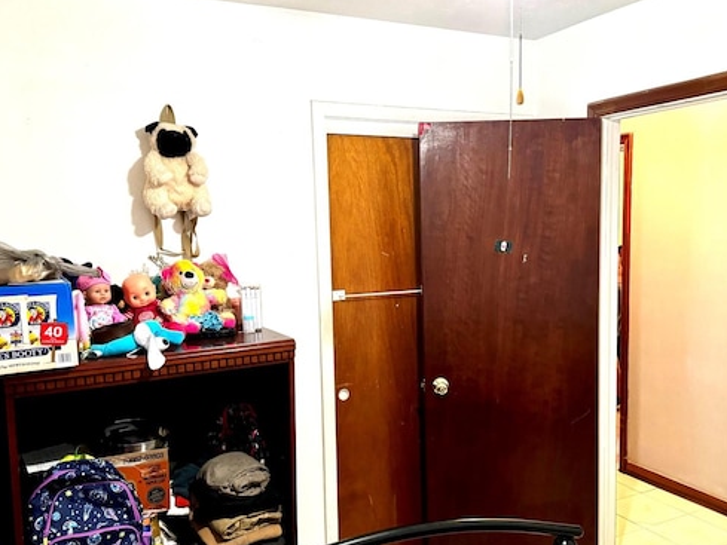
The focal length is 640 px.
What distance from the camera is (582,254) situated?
2632 millimetres

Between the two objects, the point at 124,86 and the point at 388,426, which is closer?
the point at 124,86

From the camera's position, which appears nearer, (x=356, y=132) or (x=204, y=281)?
(x=204, y=281)

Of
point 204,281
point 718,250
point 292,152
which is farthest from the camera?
point 718,250

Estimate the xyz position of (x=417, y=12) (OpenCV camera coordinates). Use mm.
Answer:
(210, -1006, 2545)

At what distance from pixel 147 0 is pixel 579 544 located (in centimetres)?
273

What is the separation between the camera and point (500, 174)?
2.63 metres

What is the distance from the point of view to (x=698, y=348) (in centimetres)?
347

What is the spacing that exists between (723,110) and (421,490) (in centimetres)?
246

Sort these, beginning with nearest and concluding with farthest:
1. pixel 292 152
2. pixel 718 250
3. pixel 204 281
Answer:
pixel 204 281 < pixel 292 152 < pixel 718 250

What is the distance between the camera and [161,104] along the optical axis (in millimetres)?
2327

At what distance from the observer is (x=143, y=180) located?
2304 mm

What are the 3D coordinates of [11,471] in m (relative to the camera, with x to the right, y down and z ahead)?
(-0.90, 0.51, 1.66)

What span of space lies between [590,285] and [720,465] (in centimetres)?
156

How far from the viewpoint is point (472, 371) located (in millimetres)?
2675

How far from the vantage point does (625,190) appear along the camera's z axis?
12.7ft

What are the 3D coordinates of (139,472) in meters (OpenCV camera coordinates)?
(-0.65, 0.59, 1.88)

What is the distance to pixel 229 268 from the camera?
2.34 metres

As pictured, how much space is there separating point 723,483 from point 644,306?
1065 mm

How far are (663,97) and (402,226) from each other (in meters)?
1.14

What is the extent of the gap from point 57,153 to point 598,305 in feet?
6.97

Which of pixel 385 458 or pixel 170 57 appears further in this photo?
pixel 385 458

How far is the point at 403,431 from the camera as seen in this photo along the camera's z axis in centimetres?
288
